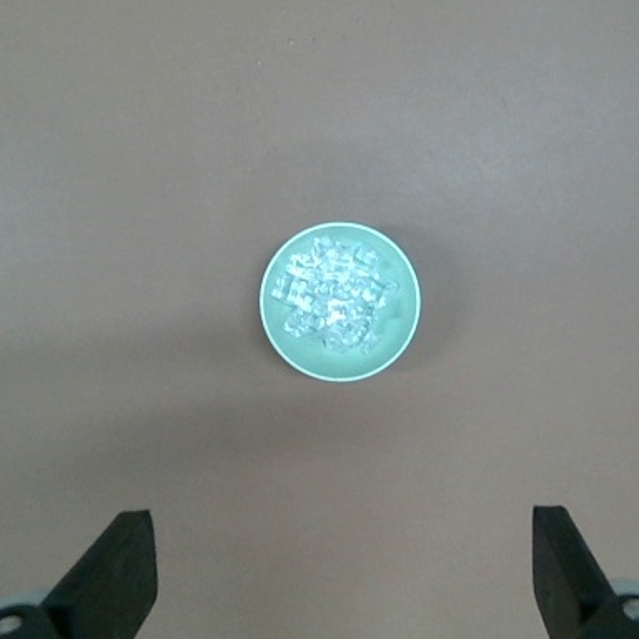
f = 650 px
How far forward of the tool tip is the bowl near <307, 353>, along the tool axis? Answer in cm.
40.0 centimeters.
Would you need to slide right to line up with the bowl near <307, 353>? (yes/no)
No.
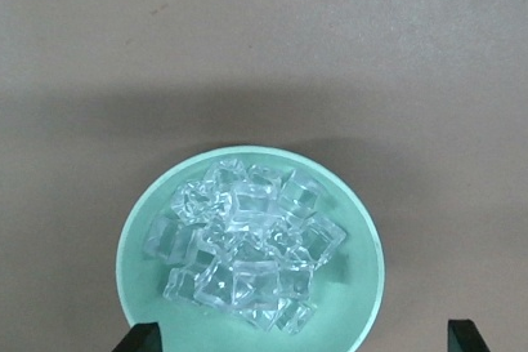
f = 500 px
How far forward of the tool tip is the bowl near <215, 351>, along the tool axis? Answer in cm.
10.9 centimeters.
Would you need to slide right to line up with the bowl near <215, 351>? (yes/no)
No.
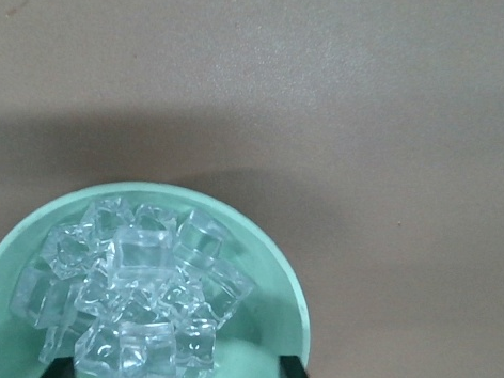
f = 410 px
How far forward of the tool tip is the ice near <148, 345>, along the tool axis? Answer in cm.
3.1 centimeters.
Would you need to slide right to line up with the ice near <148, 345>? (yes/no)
No.
